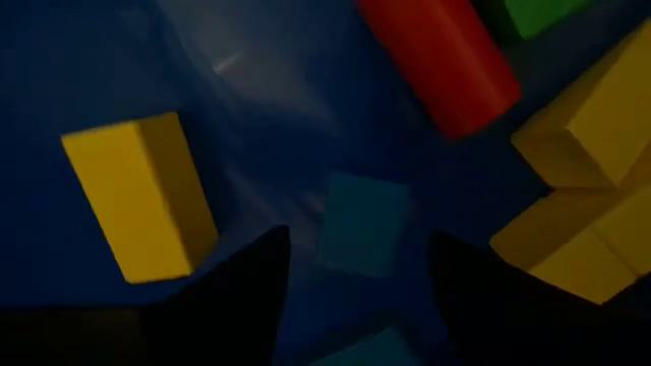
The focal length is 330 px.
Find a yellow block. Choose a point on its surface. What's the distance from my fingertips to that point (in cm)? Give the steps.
Where the fingertips would meet: pixel (361, 240), depth ≈ 10.9 cm
Yellow block: pixel (142, 193), depth ≈ 12.1 cm
Ahead = object depth - fingertip depth = 12.1 - 10.9 = 1.2 cm
Right of the fingertips ≈ -8.0 cm
Down from the fingertips ≈ -1.5 cm
Distance = √(ahead² + right² + down²) = √(1.2² + (-8.0)² + (-1.5)²) = 8.2 cm
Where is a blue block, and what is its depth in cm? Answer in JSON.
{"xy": [361, 223], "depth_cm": 13.9}
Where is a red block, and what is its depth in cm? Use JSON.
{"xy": [442, 61], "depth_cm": 10.9}
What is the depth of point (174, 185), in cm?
12.9
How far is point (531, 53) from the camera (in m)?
0.125
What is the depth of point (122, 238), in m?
0.126
